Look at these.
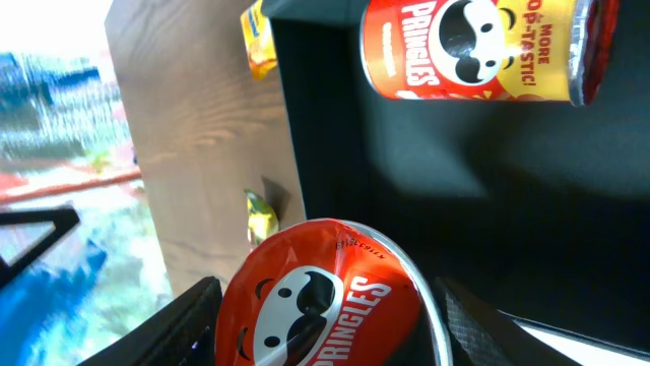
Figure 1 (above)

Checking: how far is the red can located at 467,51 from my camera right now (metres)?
About 0.133 m.

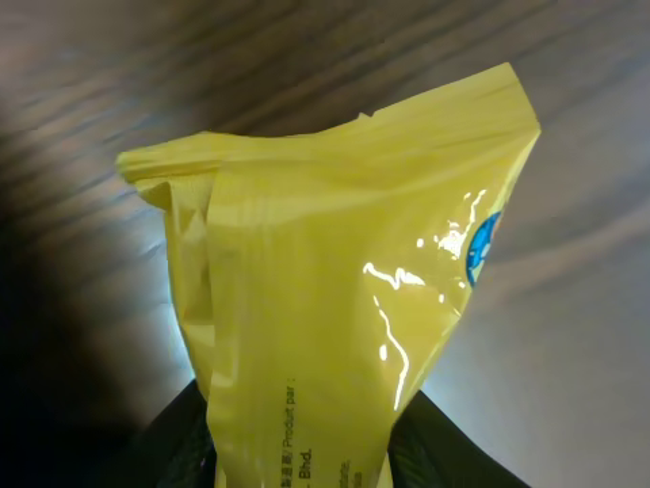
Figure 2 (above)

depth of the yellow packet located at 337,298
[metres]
About 0.070 m.

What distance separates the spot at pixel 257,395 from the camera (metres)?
About 0.071 m.

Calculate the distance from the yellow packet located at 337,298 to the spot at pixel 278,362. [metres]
About 0.014 m.

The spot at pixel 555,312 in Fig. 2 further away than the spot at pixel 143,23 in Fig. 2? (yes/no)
Yes.

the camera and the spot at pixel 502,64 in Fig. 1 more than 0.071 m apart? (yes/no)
Yes.

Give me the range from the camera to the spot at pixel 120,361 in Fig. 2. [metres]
About 0.137 m.

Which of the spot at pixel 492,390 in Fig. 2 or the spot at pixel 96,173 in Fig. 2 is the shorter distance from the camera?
The spot at pixel 96,173 in Fig. 2.

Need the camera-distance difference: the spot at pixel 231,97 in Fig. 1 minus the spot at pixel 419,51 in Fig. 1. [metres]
About 0.279 m.

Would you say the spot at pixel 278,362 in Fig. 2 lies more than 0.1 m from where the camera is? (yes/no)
No.

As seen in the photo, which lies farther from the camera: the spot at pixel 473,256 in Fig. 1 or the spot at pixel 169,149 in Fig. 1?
The spot at pixel 169,149 in Fig. 1.

